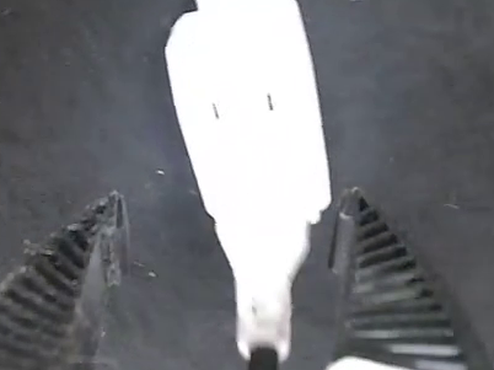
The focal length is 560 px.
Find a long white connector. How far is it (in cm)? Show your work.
Position in the image: (246, 113)
Endpoints: (195, 177), (324, 153)
Size in the image = sqrt((324 - 195)**2 + (177 - 153)**2) = 131 px
True size ~ 3.1 cm
Depth = focal length * true size / size in the image = 560 * 3.1 / 131 = 13.3 cm
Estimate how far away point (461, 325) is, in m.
0.089
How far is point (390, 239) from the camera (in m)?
0.109
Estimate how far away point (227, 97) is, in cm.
12.0
